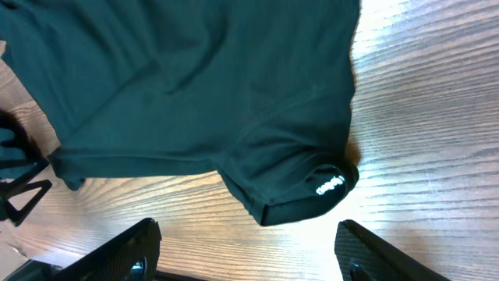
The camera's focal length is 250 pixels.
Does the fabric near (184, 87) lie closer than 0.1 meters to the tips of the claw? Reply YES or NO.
NO
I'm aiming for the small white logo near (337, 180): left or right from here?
right
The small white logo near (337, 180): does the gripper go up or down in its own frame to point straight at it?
down
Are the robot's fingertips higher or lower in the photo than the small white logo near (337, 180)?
lower
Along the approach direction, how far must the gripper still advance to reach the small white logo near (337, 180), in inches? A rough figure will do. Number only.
5
